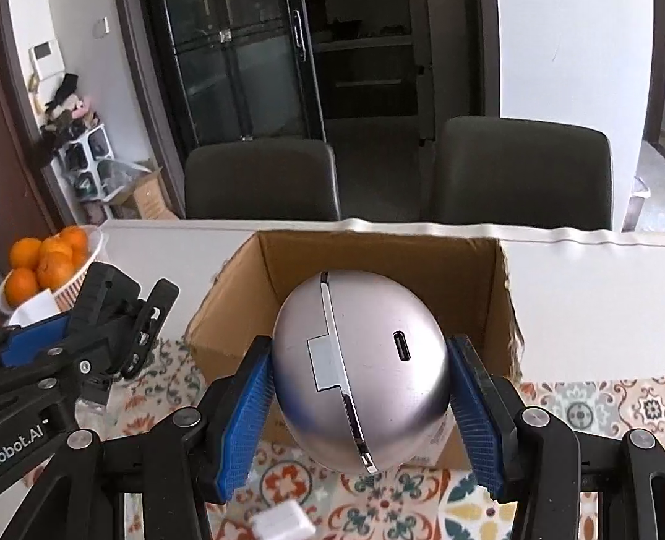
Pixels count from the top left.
[request] I'm trying to tell which is farther from the camera, the spot at pixel column 73, row 211 or the spot at pixel column 466, row 13.
A. the spot at pixel column 73, row 211
B. the spot at pixel column 466, row 13
[reply] A.
[request] Calculate the distance from the spot at pixel column 466, row 13 to the spot at pixel column 364, row 150.
A. 5.70 metres
B. 3.73 metres
C. 1.60 metres
D. 2.45 metres
[reply] C.
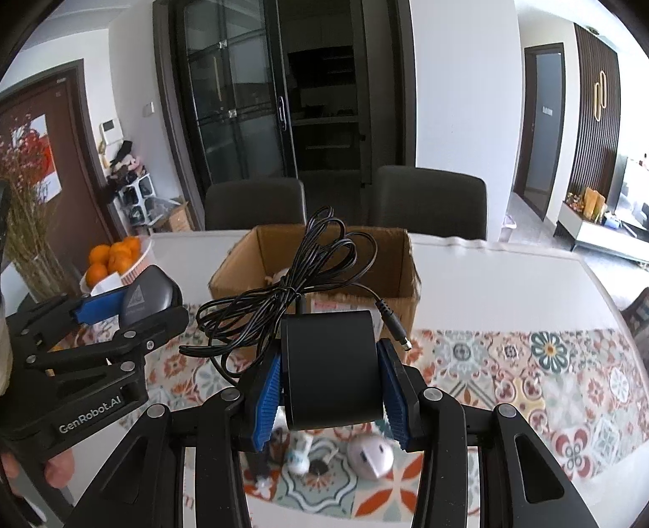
[request] I'm trying to tell which is farther from the camera, the spot at pixel column 466, row 403 or the spot at pixel column 409, row 226.
A. the spot at pixel column 409, row 226
B. the spot at pixel column 466, row 403
[reply] A.
[request] Calculate the distance from the spot at pixel column 267, row 155 to the spot at pixel column 134, row 244.
A. 0.54 metres
B. 5.10 metres
C. 1.14 metres
D. 2.41 metres
[reply] C.
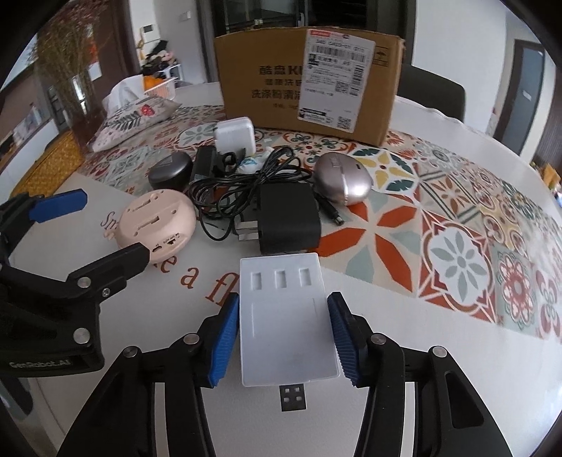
[request] I'm trying to tell which is farther from the camera, the spot at pixel column 415, row 126 or the spot at pixel column 375, row 197.
A. the spot at pixel column 375, row 197
B. the spot at pixel column 415, row 126
[reply] B.
[request] Calculate the distance from the spot at pixel column 415, row 126 to the spot at pixel column 349, row 248.
A. 1.44 metres
B. 0.70 metres
C. 2.97 metres
D. 0.34 metres
[reply] D.
